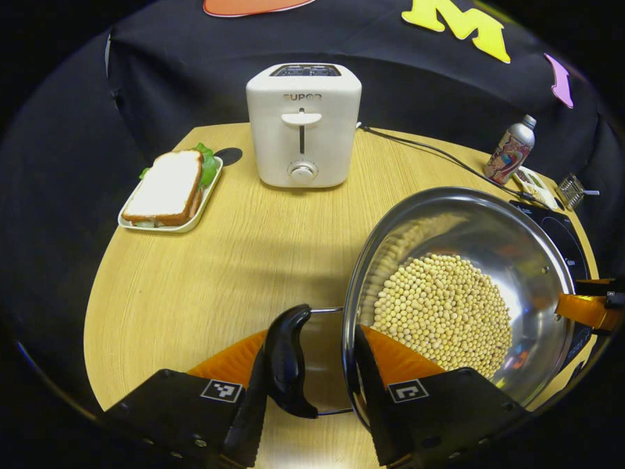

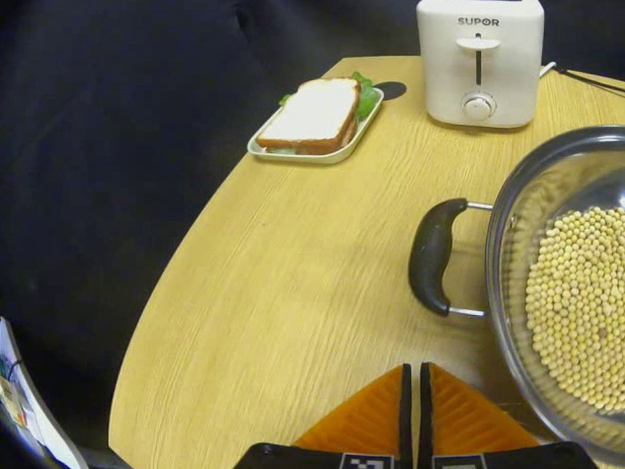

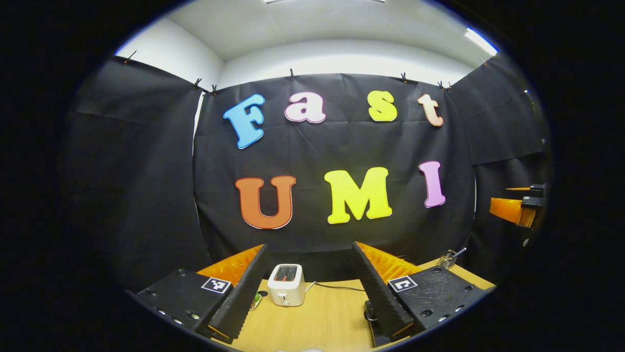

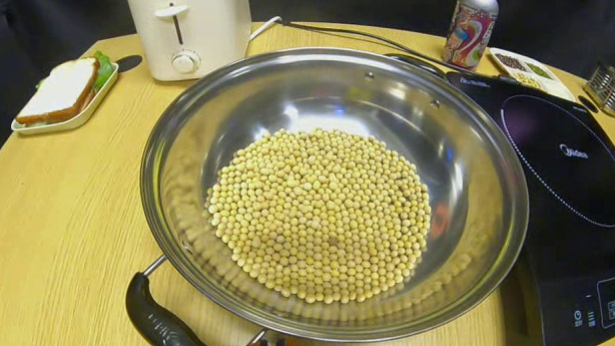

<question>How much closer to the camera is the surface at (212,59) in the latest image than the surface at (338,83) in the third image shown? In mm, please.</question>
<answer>462 mm</answer>
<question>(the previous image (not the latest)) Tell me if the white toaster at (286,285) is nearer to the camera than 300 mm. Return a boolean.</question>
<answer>False</answer>
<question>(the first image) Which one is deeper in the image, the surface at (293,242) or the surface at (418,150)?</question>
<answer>The surface at (418,150)</answer>
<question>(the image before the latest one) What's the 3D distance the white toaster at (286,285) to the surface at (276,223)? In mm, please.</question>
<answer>359 mm</answer>
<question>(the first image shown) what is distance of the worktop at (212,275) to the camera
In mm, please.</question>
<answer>206 mm</answer>
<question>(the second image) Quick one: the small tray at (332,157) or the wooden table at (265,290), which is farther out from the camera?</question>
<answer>The small tray</answer>
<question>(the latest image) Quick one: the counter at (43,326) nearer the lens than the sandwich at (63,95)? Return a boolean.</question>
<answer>True</answer>
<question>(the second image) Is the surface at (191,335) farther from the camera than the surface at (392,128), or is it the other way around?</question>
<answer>The surface at (392,128)</answer>
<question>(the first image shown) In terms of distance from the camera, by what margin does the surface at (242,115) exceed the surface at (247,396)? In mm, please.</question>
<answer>366 mm</answer>
